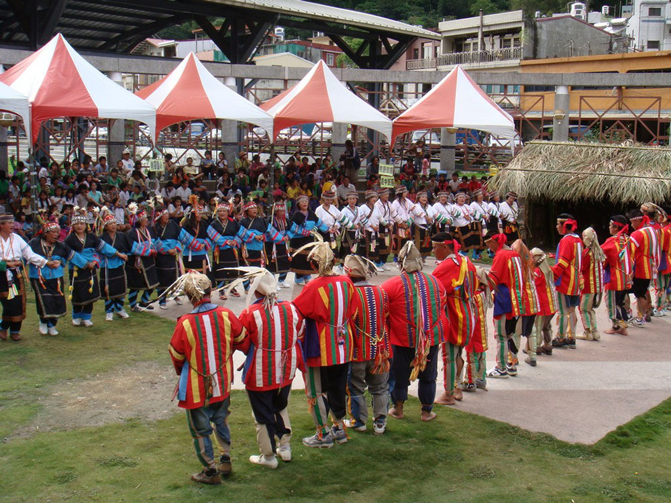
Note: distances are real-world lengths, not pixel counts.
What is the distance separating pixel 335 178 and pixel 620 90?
892 cm

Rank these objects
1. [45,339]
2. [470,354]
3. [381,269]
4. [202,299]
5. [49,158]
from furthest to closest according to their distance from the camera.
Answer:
[49,158] → [381,269] → [45,339] → [470,354] → [202,299]

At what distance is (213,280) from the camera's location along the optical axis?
35.2 feet

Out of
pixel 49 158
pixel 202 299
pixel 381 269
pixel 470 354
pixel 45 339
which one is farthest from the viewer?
pixel 49 158

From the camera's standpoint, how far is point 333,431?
573cm

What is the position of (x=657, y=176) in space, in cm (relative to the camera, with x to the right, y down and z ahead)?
(546, -128, 1238)

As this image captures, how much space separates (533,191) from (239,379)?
829 cm

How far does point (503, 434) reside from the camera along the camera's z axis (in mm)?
6070

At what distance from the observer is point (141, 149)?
26859 mm

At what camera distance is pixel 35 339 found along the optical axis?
8.56m

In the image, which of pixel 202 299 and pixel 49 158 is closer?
pixel 202 299

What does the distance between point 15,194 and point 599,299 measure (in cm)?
1138

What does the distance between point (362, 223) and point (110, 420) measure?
692 cm

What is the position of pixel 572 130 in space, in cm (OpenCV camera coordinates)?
(1116, -570, 3431)

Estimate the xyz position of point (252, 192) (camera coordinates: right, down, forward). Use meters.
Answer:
(-1.91, -1.37, 16.80)

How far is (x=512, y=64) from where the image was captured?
4675 cm

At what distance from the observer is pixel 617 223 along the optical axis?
371 inches

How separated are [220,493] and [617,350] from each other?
18.6 ft

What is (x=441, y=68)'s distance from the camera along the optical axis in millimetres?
50750

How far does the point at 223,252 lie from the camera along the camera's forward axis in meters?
10.5

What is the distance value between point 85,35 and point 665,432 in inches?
1045

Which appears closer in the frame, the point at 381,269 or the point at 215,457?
the point at 215,457

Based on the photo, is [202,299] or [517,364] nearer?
[202,299]
